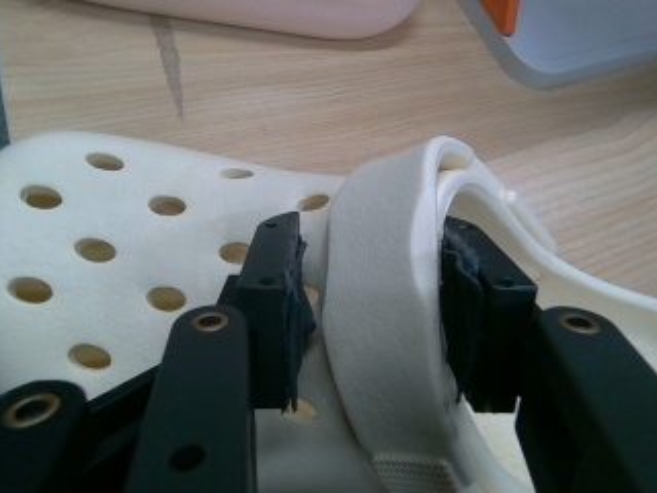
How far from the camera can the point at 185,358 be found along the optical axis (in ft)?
0.208

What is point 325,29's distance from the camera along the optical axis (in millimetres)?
229

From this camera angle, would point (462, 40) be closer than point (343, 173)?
No

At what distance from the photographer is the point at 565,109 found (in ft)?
0.833

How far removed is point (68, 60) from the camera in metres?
0.200

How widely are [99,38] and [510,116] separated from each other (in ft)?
0.699

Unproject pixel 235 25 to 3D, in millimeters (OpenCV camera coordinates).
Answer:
(-49, -115, 228)

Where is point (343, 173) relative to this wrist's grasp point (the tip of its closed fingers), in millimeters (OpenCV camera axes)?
(-1, -40, 94)

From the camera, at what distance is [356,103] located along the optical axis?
0.737 feet

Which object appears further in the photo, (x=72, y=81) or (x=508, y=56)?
(x=508, y=56)

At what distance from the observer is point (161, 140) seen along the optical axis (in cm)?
19.4

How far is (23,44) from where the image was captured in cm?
19.9

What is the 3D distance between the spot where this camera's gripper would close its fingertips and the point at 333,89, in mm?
142

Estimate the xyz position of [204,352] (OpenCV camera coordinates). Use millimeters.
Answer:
(-18, 15, 65)

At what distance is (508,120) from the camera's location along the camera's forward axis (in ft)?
0.793

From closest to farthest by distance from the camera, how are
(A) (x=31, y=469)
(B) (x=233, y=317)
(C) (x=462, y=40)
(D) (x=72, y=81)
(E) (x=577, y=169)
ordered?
(A) (x=31, y=469) < (B) (x=233, y=317) < (D) (x=72, y=81) < (E) (x=577, y=169) < (C) (x=462, y=40)

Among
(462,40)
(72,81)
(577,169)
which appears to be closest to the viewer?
(72,81)

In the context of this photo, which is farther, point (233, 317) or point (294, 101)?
point (294, 101)

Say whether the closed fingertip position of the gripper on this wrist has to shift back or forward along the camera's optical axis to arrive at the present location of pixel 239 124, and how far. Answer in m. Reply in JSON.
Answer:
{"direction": "forward", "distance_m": 0.093}

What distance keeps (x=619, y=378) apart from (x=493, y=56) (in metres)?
0.243

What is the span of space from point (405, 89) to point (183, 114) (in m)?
0.114

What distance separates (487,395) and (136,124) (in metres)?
0.181

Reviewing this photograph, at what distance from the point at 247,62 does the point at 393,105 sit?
0.077 meters

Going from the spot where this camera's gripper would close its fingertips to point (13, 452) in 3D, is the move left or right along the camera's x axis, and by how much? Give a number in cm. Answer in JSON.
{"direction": "left", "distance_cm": 4.4}

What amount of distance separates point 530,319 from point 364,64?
7.67 inches

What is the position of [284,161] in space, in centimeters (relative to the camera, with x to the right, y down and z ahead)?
(-2.0, -3.9, 20.3)

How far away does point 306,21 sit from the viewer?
8.80 inches
